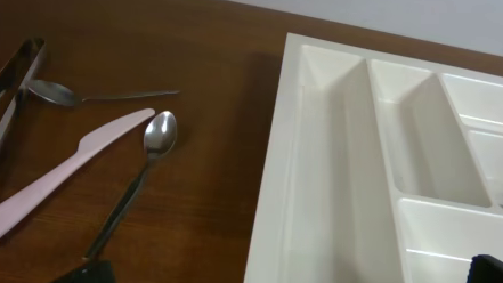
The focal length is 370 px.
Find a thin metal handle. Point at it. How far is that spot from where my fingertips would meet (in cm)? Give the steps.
Where the fingertips would meet: at (291, 277), depth ≈ 9.5 cm
Thin metal handle: at (119, 211), depth ≈ 26.4 cm
Forward = object depth − fingertip depth = 26.4 − 9.5 = 16.9 cm
Right of the fingertips ≈ -12.5 cm
Down from the fingertips ≈ 1.3 cm
Straight-line distance = √(forward² + right² + down²) = √(16.9² + (-12.5)² + 1.3²) = 21.1 cm
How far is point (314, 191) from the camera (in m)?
0.315
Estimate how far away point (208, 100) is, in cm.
37.9
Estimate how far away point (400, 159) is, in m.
0.368
